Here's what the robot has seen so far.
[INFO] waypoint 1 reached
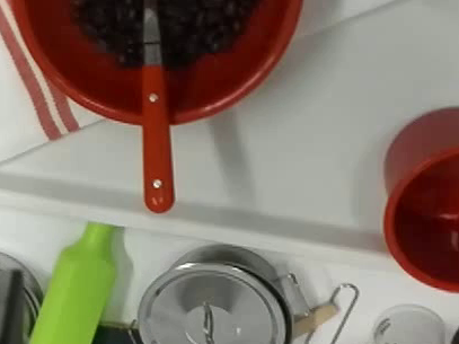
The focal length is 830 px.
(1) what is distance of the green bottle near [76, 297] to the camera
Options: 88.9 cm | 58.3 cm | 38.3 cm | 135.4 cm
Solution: 58.3 cm
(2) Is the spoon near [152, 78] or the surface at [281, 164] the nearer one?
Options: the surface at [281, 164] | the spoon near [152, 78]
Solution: the spoon near [152, 78]
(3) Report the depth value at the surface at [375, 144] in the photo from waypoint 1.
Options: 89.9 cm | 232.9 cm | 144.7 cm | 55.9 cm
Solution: 55.9 cm
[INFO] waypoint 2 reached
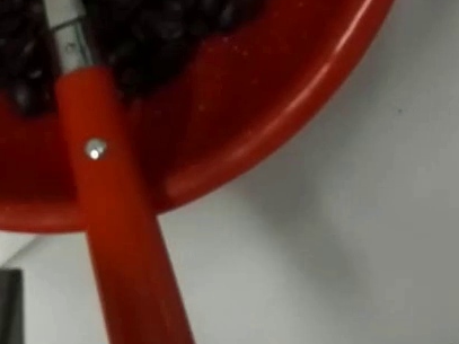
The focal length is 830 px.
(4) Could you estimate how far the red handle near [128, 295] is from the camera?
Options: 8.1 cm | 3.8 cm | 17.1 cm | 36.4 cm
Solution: 17.1 cm
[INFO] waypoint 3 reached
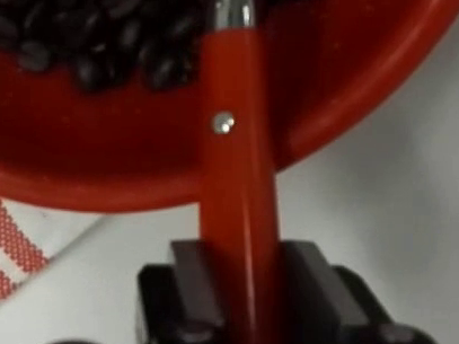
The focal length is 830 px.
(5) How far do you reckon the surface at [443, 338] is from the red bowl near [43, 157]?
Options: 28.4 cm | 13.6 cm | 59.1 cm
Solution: 13.6 cm
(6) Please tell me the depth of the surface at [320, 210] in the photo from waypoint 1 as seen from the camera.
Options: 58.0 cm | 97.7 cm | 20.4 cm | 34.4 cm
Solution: 58.0 cm
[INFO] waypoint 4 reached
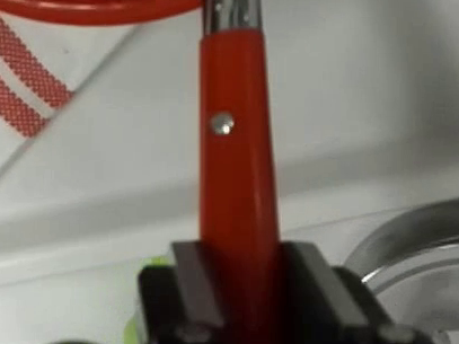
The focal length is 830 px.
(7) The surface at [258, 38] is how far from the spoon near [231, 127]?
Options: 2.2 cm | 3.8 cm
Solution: 2.2 cm
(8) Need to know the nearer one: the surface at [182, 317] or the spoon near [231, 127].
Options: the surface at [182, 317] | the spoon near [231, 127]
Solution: the surface at [182, 317]
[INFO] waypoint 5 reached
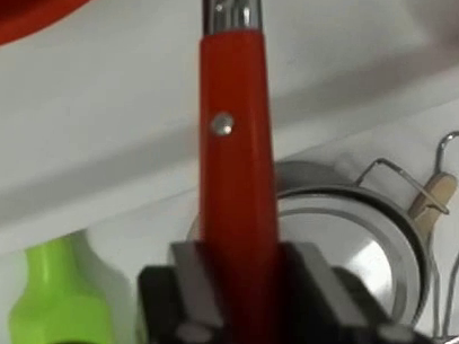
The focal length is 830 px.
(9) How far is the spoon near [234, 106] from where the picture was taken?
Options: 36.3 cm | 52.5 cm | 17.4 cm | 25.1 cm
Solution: 17.4 cm
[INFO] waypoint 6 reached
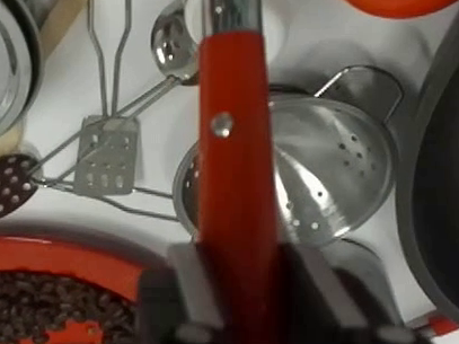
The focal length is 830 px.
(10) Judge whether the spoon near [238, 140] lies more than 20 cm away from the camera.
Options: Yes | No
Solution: No
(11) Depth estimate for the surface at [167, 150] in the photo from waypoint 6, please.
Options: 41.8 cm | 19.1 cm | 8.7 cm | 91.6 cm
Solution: 41.8 cm
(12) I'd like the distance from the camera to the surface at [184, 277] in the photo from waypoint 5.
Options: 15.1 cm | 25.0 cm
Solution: 15.1 cm
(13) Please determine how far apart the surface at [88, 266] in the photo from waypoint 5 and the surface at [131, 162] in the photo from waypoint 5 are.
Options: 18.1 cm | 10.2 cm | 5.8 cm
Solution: 5.8 cm
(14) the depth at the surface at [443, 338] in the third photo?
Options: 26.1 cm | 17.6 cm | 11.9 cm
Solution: 26.1 cm
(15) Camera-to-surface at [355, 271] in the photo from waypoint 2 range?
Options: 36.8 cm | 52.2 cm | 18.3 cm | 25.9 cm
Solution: 25.9 cm
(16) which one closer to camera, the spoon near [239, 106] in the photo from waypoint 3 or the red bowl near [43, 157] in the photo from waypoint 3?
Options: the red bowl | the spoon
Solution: the spoon
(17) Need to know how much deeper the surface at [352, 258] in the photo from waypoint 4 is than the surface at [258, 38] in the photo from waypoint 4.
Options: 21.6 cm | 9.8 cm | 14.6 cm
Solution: 14.6 cm
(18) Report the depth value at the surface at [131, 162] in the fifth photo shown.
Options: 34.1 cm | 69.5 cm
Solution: 34.1 cm
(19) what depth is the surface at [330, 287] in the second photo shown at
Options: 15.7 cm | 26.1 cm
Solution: 26.1 cm
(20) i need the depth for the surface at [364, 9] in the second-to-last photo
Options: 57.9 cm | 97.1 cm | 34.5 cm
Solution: 34.5 cm
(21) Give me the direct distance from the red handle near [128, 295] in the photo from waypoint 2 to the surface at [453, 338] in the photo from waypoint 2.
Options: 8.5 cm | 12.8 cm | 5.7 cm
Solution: 12.8 cm
